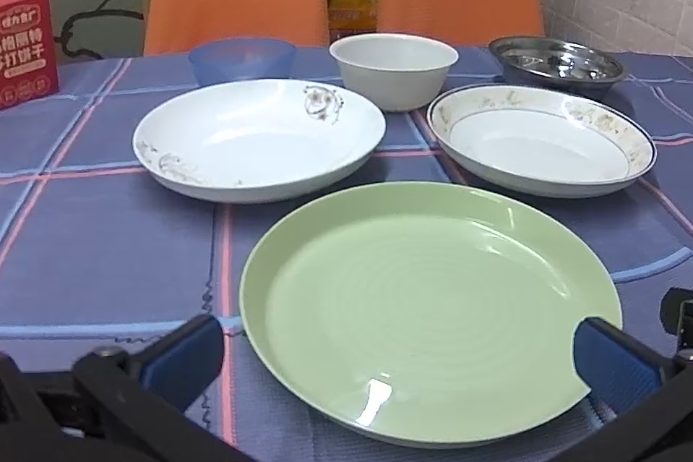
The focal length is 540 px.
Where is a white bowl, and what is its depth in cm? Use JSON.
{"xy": [401, 73], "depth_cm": 44.0}
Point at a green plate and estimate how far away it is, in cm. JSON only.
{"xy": [421, 314], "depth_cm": 26.1}
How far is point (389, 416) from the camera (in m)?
0.207
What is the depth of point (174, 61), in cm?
57.9
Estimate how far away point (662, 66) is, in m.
0.698
